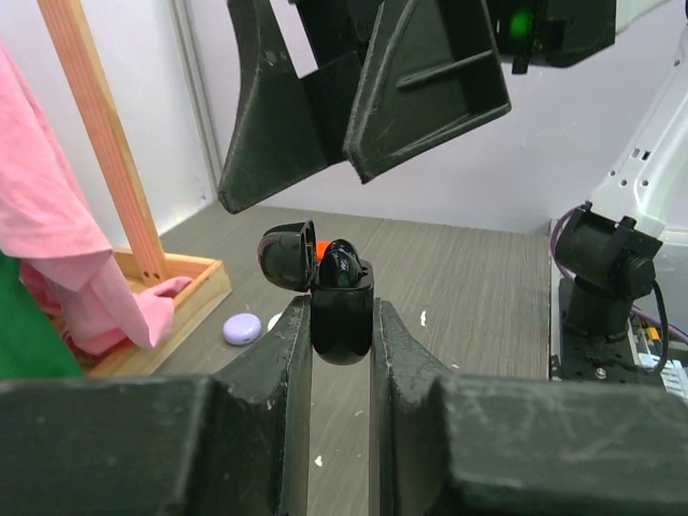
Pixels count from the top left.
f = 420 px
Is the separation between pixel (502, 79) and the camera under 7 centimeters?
Nope

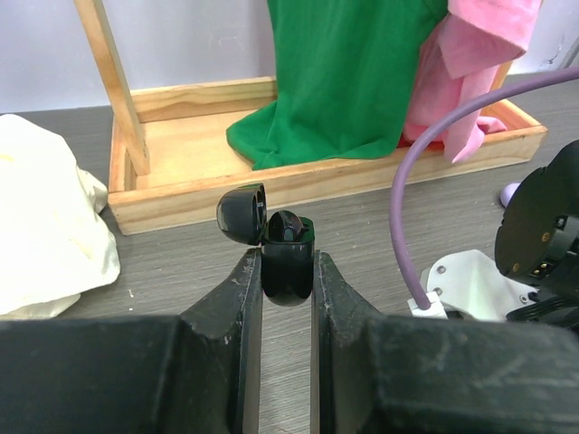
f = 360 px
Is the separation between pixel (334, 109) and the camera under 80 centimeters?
Yep

